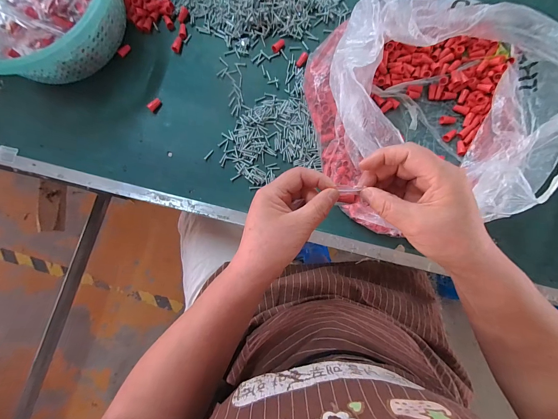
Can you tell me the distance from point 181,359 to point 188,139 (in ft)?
1.053

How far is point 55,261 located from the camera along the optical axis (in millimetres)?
1162

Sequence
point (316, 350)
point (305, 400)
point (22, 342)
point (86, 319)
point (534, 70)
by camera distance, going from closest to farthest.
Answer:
point (305, 400), point (316, 350), point (534, 70), point (86, 319), point (22, 342)

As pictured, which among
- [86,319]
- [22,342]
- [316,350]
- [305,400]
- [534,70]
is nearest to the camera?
[305,400]

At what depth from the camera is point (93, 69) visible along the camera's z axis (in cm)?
42.8

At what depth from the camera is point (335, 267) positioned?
480mm

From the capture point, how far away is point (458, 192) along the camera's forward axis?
0.217 m

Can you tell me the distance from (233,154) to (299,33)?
236 mm

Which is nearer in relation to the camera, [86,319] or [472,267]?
[472,267]

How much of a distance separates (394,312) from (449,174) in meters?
0.290

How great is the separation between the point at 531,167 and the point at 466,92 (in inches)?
5.97

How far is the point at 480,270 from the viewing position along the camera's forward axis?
0.218m

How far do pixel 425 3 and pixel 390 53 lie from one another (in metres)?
0.083

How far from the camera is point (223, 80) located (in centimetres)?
44.2

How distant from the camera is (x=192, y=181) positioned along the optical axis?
0.434 meters

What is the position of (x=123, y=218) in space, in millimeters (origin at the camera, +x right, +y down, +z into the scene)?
(-648, 36, 1112)

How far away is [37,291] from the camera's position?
1.180 meters

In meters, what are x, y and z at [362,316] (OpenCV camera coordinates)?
(0.109, 0.140, 0.351)

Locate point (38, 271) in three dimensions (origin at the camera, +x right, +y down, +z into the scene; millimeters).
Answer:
(-1048, 269, 1163)

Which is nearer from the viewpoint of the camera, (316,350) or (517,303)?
(517,303)

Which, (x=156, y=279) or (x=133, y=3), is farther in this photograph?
(x=156, y=279)

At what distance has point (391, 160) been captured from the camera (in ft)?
0.780

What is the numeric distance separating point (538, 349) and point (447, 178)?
16.7cm
